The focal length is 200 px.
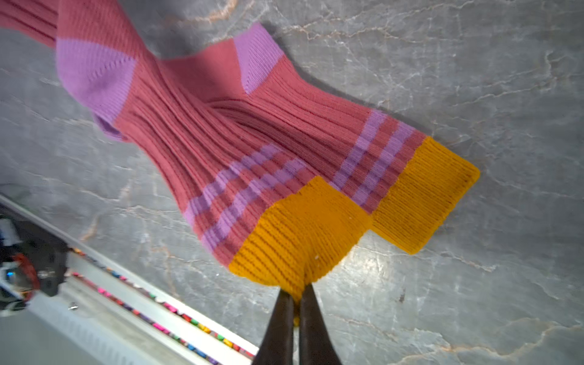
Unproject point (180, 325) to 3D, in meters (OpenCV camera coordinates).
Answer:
(-0.119, 0.147, 0.217)

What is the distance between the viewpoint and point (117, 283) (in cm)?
23.4

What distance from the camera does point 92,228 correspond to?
232mm

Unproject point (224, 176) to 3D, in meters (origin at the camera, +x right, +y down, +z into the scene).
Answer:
(-0.044, -0.001, 0.130)

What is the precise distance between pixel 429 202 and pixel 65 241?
38.4 cm

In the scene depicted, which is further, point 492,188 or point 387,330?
point 387,330

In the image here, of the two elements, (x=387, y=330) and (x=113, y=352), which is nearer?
(x=387, y=330)

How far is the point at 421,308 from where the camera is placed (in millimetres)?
157

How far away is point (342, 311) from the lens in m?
0.171

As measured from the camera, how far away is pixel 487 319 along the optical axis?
14.7cm

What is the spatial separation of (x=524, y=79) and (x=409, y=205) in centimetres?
10.2

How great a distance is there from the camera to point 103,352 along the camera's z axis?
249 millimetres

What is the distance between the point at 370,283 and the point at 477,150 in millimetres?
118

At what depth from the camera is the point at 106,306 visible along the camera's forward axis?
9.50 inches

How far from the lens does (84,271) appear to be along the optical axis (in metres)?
0.244

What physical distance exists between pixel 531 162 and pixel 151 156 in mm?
251

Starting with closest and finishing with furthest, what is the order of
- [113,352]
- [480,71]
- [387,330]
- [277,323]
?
1. [277,323]
2. [480,71]
3. [387,330]
4. [113,352]

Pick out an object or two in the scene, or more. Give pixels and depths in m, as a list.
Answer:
- grey marbled tabletop (442,78): 0.139 m
